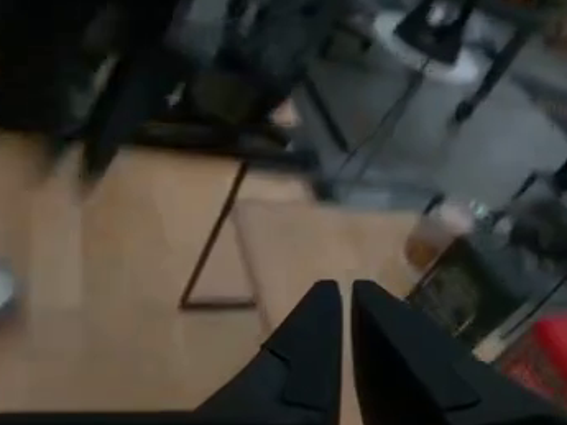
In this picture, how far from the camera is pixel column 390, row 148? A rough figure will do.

Approximately 2.5 meters

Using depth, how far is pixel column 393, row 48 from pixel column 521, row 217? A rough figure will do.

Approximately 1.2 meters

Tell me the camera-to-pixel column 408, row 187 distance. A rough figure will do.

Approximately 2.3 meters

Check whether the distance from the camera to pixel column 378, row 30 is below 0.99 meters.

No

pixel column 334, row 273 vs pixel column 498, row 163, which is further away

Pixel column 498, row 163

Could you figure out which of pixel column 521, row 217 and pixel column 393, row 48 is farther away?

Pixel column 521, row 217

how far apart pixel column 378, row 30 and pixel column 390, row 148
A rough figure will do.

Approximately 0.9 meters

